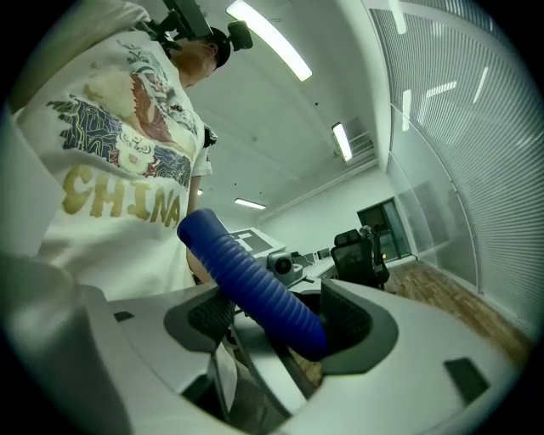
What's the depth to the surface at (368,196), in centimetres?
Approx. 352.4 cm.
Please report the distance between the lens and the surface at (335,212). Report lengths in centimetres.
Approx. 416.2 cm.
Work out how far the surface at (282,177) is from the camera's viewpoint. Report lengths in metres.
Approx. 4.384 m.
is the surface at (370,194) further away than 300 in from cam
No.
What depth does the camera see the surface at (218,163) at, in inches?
Approx. 126.7 in.
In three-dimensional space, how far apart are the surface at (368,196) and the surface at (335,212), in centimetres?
Approx. 121.4 cm.
